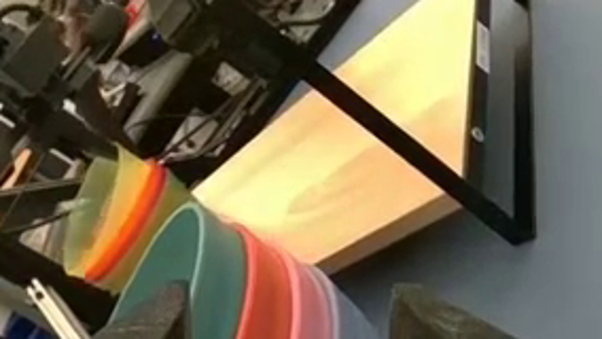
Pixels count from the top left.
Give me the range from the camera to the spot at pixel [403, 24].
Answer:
460 mm.
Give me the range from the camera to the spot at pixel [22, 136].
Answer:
541 mm.
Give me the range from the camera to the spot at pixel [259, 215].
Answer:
470 mm.
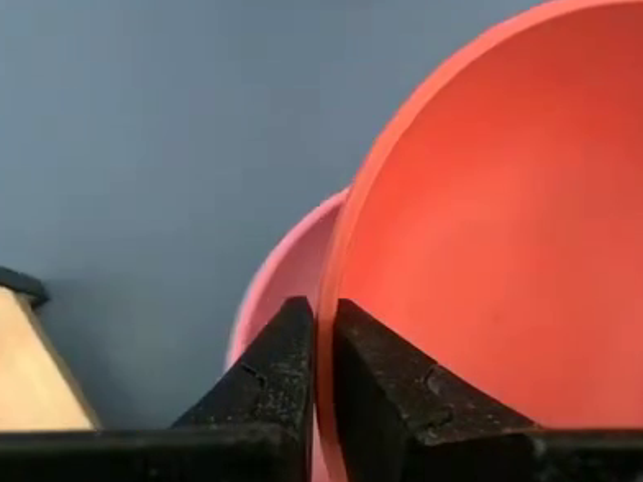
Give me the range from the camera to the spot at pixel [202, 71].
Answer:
285 mm.
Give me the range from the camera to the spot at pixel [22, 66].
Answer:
265 mm.
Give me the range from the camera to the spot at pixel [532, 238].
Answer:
138 mm.
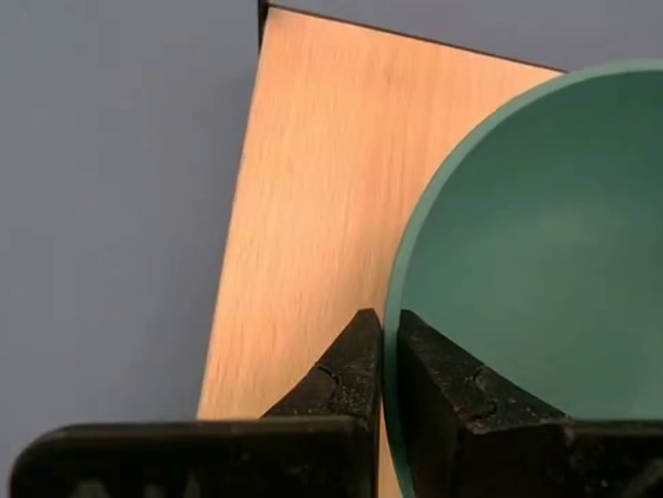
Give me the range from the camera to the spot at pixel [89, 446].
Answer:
35 mm.
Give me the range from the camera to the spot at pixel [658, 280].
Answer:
132 mm.
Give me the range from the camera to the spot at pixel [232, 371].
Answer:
139 mm.
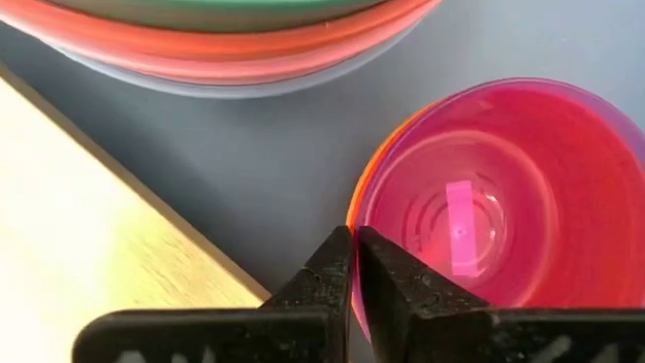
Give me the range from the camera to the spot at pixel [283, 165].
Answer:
163 mm.
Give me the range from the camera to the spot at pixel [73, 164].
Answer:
105 mm.
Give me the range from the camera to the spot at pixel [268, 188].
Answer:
162 mm.
